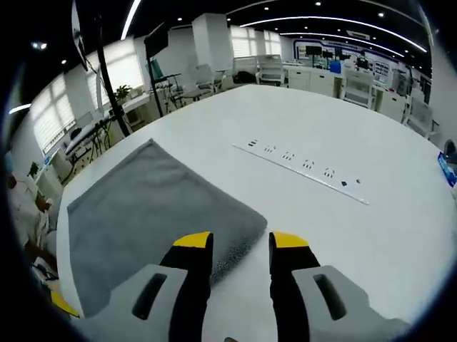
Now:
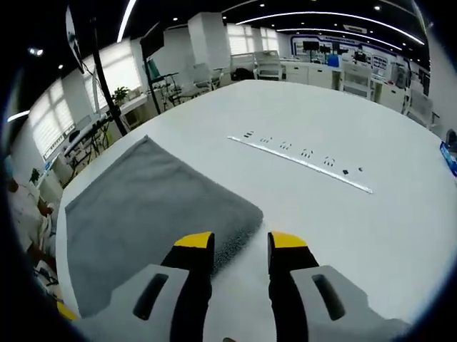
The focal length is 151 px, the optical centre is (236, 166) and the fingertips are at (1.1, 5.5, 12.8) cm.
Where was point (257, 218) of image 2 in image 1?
[262, 225]
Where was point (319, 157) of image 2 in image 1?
[320, 168]
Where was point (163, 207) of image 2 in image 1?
[169, 212]
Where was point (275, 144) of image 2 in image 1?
[278, 154]
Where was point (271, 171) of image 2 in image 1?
[274, 181]
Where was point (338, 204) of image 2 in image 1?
[336, 215]
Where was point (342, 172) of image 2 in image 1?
[340, 183]
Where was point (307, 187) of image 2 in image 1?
[308, 198]
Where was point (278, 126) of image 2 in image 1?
[279, 133]
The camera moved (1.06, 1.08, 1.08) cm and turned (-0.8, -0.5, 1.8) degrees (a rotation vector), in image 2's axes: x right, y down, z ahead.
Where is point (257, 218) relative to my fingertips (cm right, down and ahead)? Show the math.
Same point in image 1: (262, 225)
Lens distortion: small
Corrected for the turn = (262, 225) rotated by (0.8, 0.5, -1.8) degrees = (265, 222)
Disparity in x = 265 - 257 = 8 px, too small to triangulate
Estimated depth ≈ 16.5 cm
Right of the camera ≈ 2.5 cm
Down from the camera ≈ 5.9 cm
From the fingertips = (right, down, depth) - fingertips = (2.5, 5.9, 16.5) - (1.1, 5.5, 12.8) = (1.4, 0.4, 3.7) cm
Between the fingers? no
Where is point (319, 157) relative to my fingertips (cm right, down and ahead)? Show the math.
Same point in image 1: (320, 168)
Lens distortion: too large to triangulate
Estimated depth ≈ 22.8 cm
Right of the camera ≈ 14.1 cm
Down from the camera ≈ -1.6 cm
From the fingertips = (right, down, depth) - fingertips = (14.1, -1.6, 22.8) - (1.1, 5.5, 12.8) = (13.0, -7.1, 10.0) cm
Between the fingers? no
